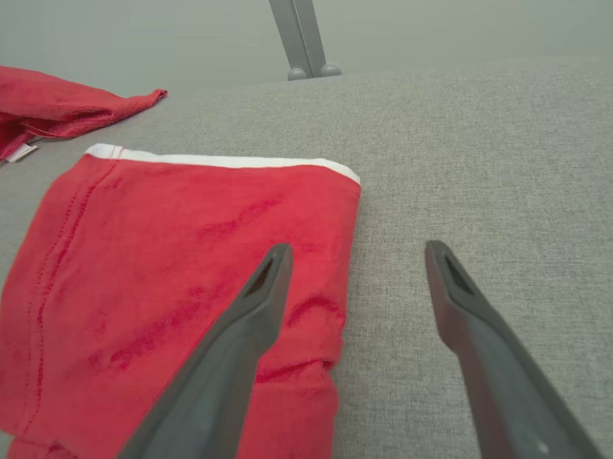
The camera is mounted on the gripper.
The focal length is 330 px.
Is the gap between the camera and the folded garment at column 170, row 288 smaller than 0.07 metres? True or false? False.
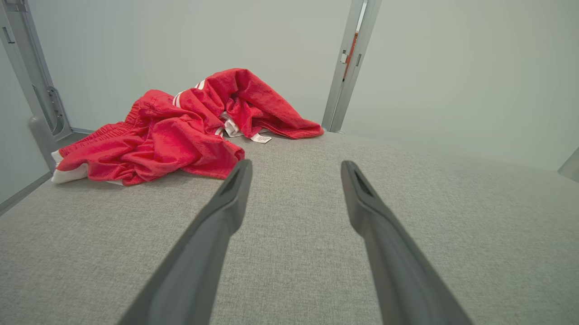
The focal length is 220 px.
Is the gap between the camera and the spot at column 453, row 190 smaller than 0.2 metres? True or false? False.
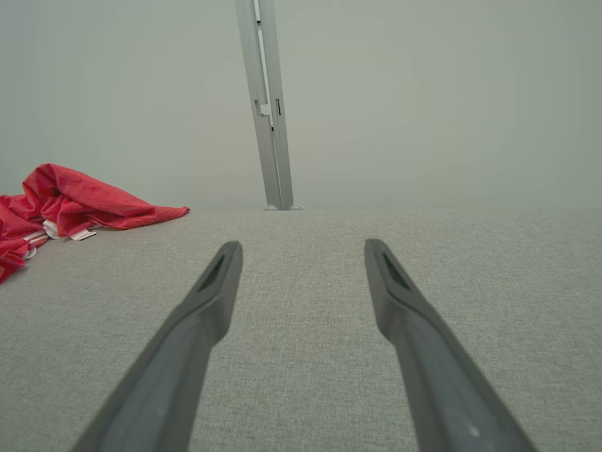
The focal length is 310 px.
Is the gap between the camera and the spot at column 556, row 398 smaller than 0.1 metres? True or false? False.
